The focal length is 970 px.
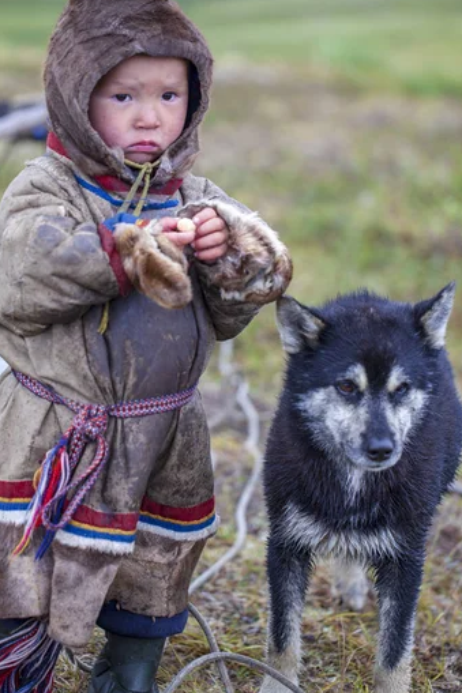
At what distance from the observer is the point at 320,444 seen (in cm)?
290

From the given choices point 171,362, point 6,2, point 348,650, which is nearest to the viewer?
point 171,362

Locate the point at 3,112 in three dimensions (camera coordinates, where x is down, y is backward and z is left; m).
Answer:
(-1.53, -6.28, 1.49)

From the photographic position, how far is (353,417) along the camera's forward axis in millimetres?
2759

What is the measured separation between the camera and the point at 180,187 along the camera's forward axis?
2.71m

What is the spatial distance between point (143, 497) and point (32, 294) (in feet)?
2.27

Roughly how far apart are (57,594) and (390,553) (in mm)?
1055

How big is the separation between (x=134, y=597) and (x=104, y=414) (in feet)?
1.87

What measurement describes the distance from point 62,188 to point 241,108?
7.95m

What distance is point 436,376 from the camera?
2.95m

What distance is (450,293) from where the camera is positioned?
9.31 feet

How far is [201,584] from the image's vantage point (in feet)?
12.2

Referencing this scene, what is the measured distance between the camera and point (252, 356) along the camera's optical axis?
21.1ft

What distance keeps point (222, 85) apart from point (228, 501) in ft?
22.5

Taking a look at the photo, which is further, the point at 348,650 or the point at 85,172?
the point at 348,650

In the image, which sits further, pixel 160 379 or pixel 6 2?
pixel 6 2

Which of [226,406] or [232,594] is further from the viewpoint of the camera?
[226,406]

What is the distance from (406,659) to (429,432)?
0.69m

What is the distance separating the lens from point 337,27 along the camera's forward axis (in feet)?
35.1

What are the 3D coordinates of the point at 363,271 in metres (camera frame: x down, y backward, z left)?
(-0.61, -7.85, -1.07)

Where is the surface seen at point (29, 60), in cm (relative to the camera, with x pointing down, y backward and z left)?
(-301, -1011, 212)

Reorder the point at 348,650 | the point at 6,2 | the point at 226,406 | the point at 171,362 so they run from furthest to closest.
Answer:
1. the point at 6,2
2. the point at 226,406
3. the point at 348,650
4. the point at 171,362

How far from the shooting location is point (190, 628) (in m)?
3.38
